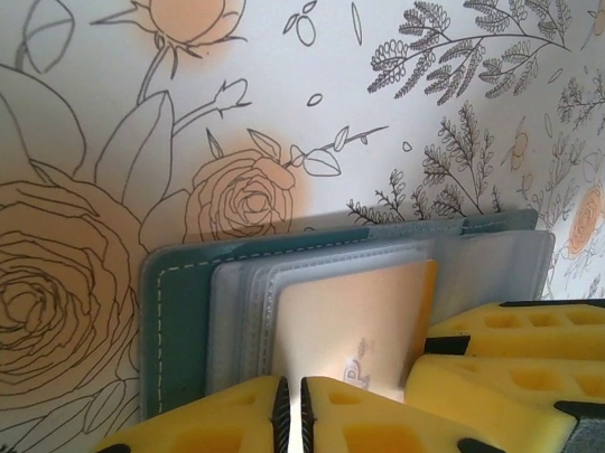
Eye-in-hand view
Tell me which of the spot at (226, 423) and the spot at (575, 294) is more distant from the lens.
the spot at (575, 294)
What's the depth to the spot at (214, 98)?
7.8 centimeters
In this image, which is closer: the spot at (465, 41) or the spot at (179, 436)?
the spot at (179, 436)
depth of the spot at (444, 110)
12.5 centimeters
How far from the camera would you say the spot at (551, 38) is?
15.6 centimeters
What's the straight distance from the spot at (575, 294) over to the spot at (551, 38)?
17.2 centimeters
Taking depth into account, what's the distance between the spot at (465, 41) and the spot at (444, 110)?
1.9 centimeters
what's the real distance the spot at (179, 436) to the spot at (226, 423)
0.8 centimeters
